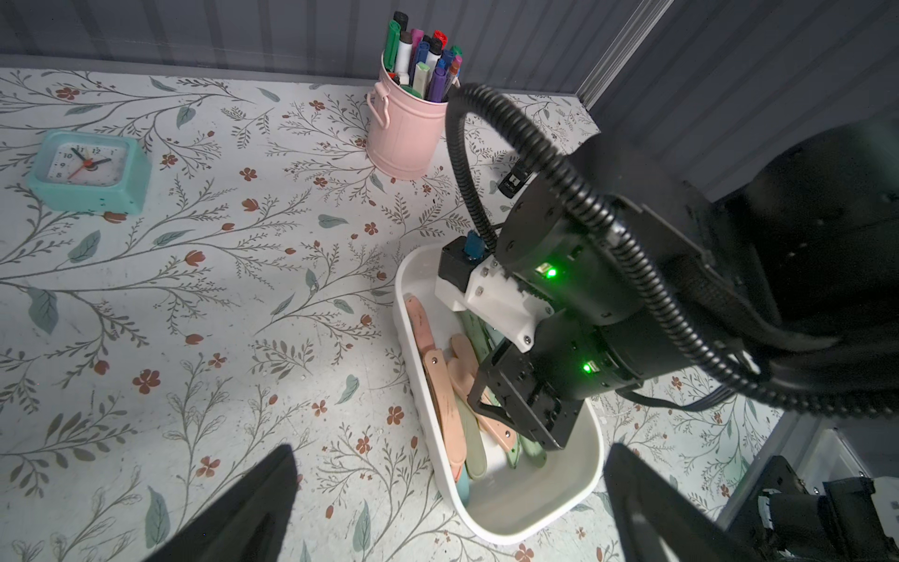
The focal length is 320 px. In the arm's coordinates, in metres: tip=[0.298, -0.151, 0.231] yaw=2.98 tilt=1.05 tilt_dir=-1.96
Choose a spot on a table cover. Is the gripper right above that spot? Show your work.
Table cover: at (194, 292)
Where the gripper would land: (355, 474)
Error right in the picture ≈ -0.160 m
Error up in the picture ≈ 0.132 m
Picture right, in the arm's axes = (cos(yaw), sin(yaw)) = (cos(2.98), sin(2.98)) = (-0.987, 0.161)
Picture up, in the arm's axes = (-sin(yaw), cos(yaw)) = (-0.161, -0.987)
Move = error right · picture right + error up · picture up = -0.160 · (-0.987, 0.161) + 0.132 · (-0.161, -0.987) = (0.137, -0.156) m
New position = tip + move = (0.298, -0.151) + (0.137, -0.156) = (0.435, -0.307) m
Distance to move = √(0.137² + (-0.156)²) = 0.208 m
Lined up (within 0.02 m)? 0.208 ≥ 0.02, so no
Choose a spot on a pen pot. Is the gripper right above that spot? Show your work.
Pen pot: at (406, 131)
Where the gripper would land: (355, 474)
Error right in the picture ≈ 0.001 m
Error up in the picture ≈ 0.325 m
Picture right, in the arm's axes = (cos(yaw), sin(yaw)) = (cos(2.98), sin(2.98)) = (-0.987, 0.161)
Picture up, in the arm's axes = (-sin(yaw), cos(yaw)) = (-0.161, -0.987)
Move = error right · picture right + error up · picture up = 0.001 · (-0.987, 0.161) + 0.325 · (-0.161, -0.987) = (-0.053, -0.321) m
New position = tip + move = (0.298, -0.151) + (-0.053, -0.321) = (0.245, -0.472) m
Distance to move = √((-0.053)² + (-0.321)²) = 0.325 m
Lined up (within 0.02 m)? 0.325 ≥ 0.02, so no
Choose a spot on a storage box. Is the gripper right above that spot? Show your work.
Storage box: at (534, 491)
Where the gripper would land: (355, 474)
Error right in the picture ≈ 0.160 m
Error up in the picture ≈ -0.013 m
Picture right, in the arm's axes = (cos(yaw), sin(yaw)) = (cos(2.98), sin(2.98)) = (-0.987, 0.161)
Picture up, in the arm's axes = (-sin(yaw), cos(yaw)) = (-0.161, -0.987)
Move = error right · picture right + error up · picture up = 0.160 · (-0.987, 0.161) + (-0.013) · (-0.161, -0.987) = (-0.156, 0.039) m
New position = tip + move = (0.298, -0.151) + (-0.156, 0.039) = (0.142, -0.112) m
Distance to move = √((-0.156)² + 0.039²) = 0.161 m
Lined up (within 0.02 m)? 0.161 ≥ 0.02, so no
